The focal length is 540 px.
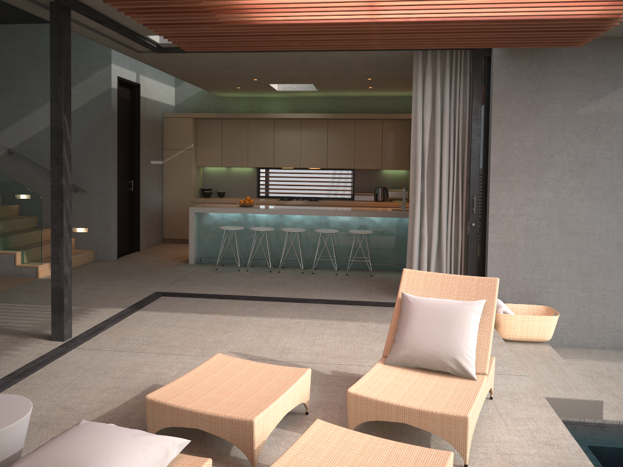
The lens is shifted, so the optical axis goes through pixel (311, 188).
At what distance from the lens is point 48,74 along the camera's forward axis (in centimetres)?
863

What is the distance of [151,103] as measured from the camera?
999 centimetres

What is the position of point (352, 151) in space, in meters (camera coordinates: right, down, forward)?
(0.79, -0.71, 10.33)

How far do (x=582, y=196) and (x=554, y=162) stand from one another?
1.50 feet

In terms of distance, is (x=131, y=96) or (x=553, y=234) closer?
(x=553, y=234)

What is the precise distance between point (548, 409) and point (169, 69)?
21.1 ft

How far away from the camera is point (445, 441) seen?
314cm

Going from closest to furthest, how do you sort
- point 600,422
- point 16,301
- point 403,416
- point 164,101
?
1. point 403,416
2. point 600,422
3. point 16,301
4. point 164,101

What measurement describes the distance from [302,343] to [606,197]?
3.51 meters

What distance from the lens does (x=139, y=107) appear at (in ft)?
31.1

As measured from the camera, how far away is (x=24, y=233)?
7349 mm

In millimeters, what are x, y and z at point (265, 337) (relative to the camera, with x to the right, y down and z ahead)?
(-427, 1383, 4994)

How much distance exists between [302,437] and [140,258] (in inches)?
273

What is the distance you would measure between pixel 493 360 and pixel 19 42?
8.53 m

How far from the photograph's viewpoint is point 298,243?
331 inches

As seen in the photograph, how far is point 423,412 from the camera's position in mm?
2933

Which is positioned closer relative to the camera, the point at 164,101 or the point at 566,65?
the point at 566,65

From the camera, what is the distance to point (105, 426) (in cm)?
235

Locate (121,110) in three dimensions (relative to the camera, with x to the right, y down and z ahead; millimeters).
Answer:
(-3225, -1318, 9148)

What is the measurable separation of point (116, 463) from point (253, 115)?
8.58 meters

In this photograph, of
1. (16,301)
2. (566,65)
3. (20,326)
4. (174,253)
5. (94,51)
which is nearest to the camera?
(20,326)

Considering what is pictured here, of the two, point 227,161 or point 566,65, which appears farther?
point 227,161

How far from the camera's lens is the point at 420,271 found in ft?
13.2
